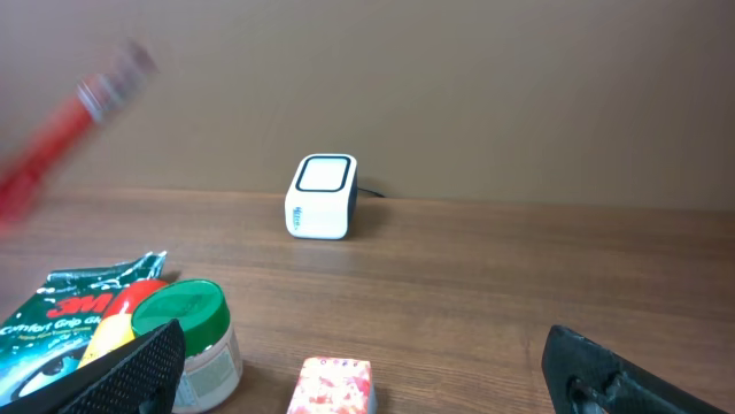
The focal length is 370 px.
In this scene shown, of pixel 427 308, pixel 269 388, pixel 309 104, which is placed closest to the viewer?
pixel 269 388

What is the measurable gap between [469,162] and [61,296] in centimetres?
56.3

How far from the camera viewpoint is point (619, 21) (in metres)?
0.47

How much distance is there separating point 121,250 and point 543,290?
557 millimetres

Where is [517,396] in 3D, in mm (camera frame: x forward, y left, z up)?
(288, -119, -148)

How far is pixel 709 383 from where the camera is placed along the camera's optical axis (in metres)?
0.29

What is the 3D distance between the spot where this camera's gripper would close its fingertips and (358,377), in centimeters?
20.4

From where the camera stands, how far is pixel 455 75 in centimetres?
54.4

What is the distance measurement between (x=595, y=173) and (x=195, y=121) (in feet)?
2.19

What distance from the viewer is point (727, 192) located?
538 mm

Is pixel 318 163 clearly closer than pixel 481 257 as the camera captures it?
No

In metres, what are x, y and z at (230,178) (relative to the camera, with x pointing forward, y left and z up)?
(0.701, 0.252, 0.050)

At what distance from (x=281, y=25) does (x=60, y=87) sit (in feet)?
1.53

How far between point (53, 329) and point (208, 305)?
21.3 cm

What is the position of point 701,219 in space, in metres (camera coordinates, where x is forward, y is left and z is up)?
(0.527, -0.481, -0.019)

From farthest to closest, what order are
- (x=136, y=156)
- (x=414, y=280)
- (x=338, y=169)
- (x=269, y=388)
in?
(x=136, y=156) → (x=338, y=169) → (x=414, y=280) → (x=269, y=388)

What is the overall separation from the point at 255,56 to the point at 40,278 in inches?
16.73

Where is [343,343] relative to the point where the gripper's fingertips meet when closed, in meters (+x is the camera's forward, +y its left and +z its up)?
(0.251, 0.019, -0.093)

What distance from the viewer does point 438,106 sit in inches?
22.35

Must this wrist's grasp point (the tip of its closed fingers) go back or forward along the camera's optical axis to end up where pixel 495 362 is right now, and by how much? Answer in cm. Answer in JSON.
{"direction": "forward", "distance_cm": 22.2}

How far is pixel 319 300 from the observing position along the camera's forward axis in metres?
0.40

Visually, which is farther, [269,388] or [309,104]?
[309,104]

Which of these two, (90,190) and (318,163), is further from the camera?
(90,190)

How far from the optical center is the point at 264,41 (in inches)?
22.77

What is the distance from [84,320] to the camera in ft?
1.21

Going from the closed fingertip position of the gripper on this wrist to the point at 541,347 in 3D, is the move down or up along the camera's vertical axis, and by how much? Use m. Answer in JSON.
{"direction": "down", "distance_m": 0.092}

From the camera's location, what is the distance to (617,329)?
346 mm
